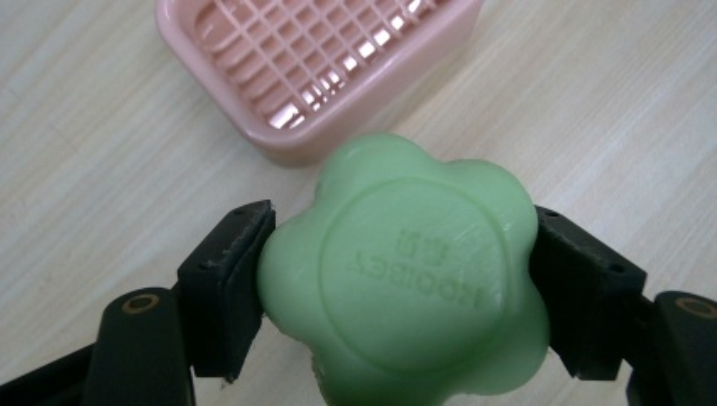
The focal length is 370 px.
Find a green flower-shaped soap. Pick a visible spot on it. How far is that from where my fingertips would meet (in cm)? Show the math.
Where the fingertips would meet: pixel (389, 227), depth: about 11.4 cm
Green flower-shaped soap: pixel (406, 279), depth: about 7.2 cm
Forward = object depth - fingertip depth = 7.2 - 11.4 = -4.2 cm
Right of the fingertips: about 0.0 cm
Down from the fingertips: about 0.8 cm
Total distance = sqrt(forward^2 + right^2 + down^2) = sqrt((-4.2)^2 + 0.0^2 + 0.8^2) = 4.3 cm
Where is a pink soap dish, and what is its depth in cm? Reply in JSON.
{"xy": [311, 58], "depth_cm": 16.2}
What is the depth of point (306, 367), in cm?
16.3
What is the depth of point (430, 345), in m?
0.072
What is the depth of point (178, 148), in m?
0.168
